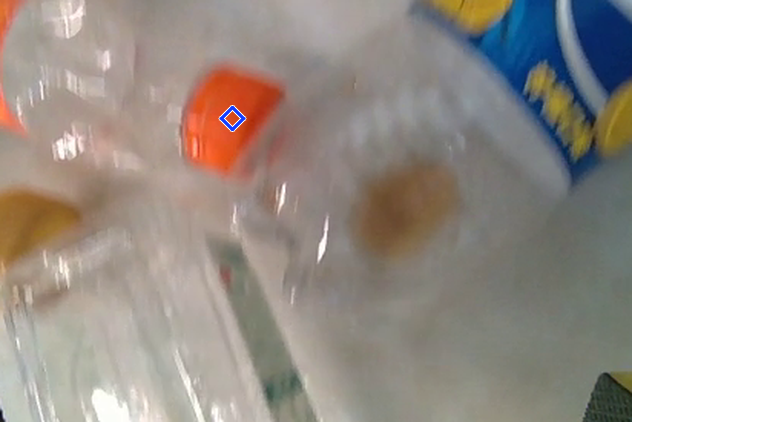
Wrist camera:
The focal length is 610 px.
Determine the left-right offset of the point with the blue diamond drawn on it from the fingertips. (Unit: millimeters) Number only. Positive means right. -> -16
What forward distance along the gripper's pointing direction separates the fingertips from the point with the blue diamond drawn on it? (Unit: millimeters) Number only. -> 83
